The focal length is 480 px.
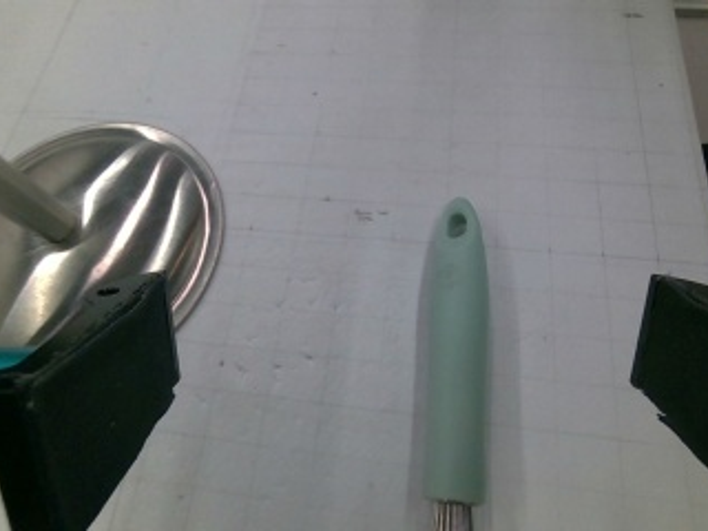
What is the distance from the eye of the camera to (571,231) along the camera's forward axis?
22.4 cm

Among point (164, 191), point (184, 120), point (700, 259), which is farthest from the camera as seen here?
point (184, 120)

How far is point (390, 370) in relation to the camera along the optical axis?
20.7cm

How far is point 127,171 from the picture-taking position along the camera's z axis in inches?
9.94

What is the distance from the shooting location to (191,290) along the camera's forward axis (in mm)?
227

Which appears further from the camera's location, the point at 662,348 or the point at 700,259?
the point at 700,259

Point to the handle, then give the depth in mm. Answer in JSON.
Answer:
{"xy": [456, 355], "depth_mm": 184}

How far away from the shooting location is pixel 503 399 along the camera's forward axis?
0.198 meters

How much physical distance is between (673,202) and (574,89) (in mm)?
79

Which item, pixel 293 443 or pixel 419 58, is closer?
pixel 293 443

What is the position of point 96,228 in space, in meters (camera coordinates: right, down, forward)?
(-0.127, -0.018, 0.237)

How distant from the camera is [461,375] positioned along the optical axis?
180mm

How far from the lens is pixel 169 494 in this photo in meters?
0.195

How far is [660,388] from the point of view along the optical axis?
0.087 m

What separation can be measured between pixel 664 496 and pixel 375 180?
181 mm

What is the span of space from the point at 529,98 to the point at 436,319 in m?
0.142

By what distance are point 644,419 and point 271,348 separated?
0.517 feet

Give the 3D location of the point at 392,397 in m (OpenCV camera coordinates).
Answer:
(0.016, 0.055, 0.202)
